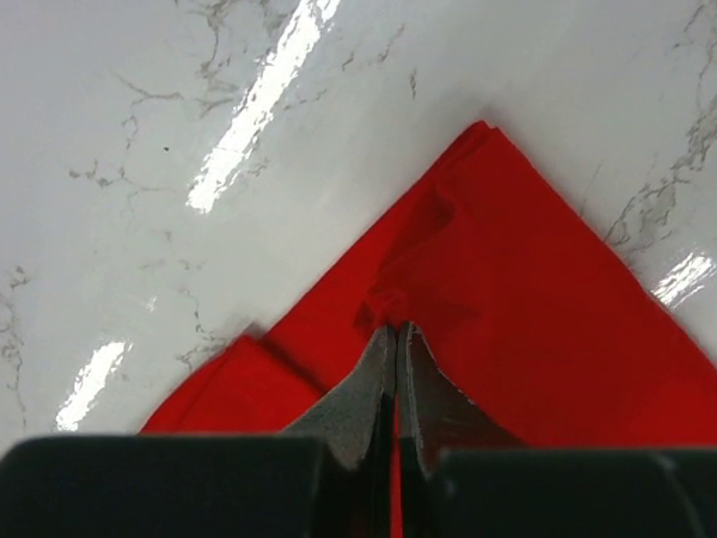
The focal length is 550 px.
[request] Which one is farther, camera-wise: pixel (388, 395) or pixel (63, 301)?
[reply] That's pixel (63, 301).
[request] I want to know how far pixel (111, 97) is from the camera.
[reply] Pixel (111, 97) sits about 18.6 cm away.
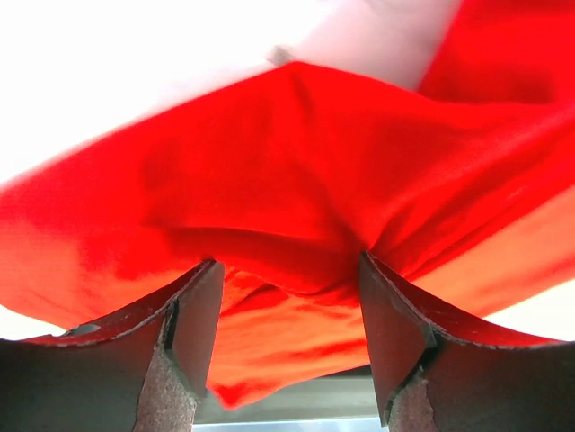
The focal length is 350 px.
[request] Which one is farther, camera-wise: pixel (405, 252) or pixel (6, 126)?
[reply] That's pixel (405, 252).
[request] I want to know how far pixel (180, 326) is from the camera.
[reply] Pixel (180, 326) sits about 9.2 cm away.
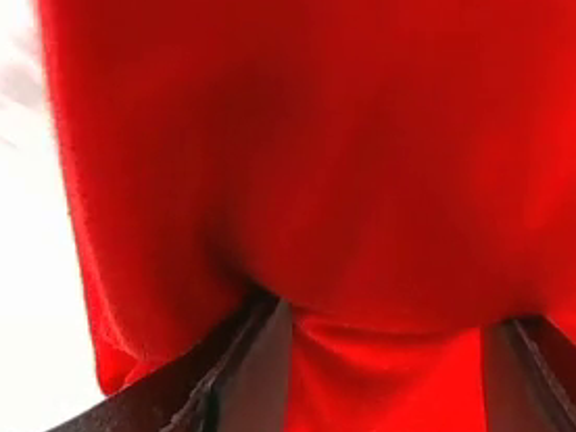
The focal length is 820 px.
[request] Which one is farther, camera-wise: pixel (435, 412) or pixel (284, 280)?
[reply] That's pixel (435, 412).
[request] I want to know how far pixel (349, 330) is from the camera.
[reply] Pixel (349, 330) sits about 14.8 cm away.
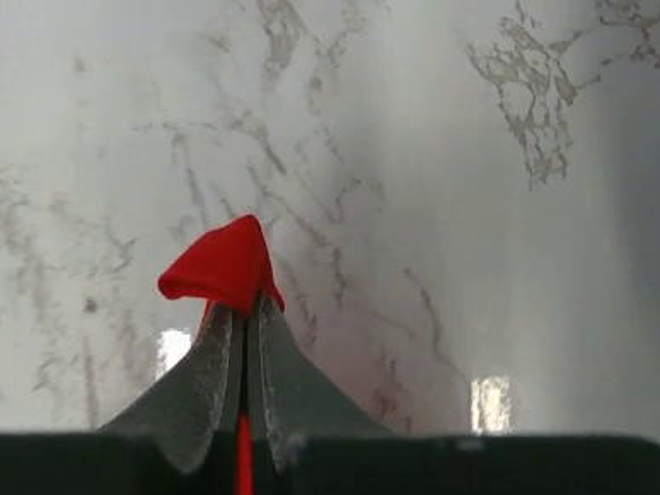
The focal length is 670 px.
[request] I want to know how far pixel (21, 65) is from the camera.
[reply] Pixel (21, 65) sits about 22.2 cm away.
